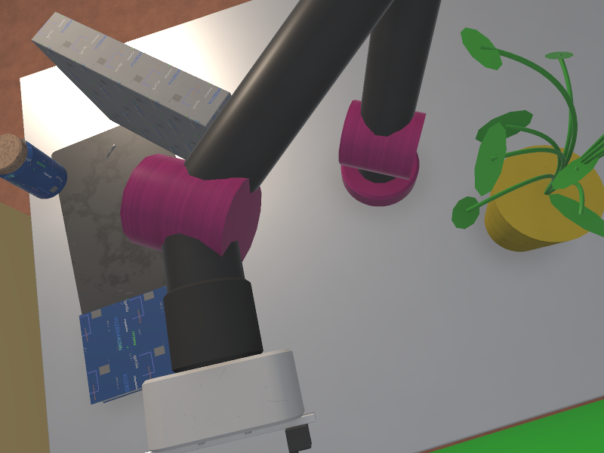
Could you work out the distance between the box at (x=133, y=85) and the jar at (x=30, y=167), in m? Number only.
0.239
Could you work out the distance between the surface at (x=98, y=97) and the surface at (x=193, y=134), in m? Number only.
0.208
Could you work out the distance between the surface at (x=232, y=365) and the surface at (x=365, y=340), in m? Number only.
0.296
Could you work out the distance between the surface at (x=443, y=80) and the surface at (x=504, y=197), in m? Number only.
0.269
Estimate the camera's range to the box at (x=133, y=85). I need it in m. Number only.
0.522
Which one is deeper in the image, the surface at (x=232, y=365) or the surface at (x=443, y=80)?
surface at (x=443, y=80)
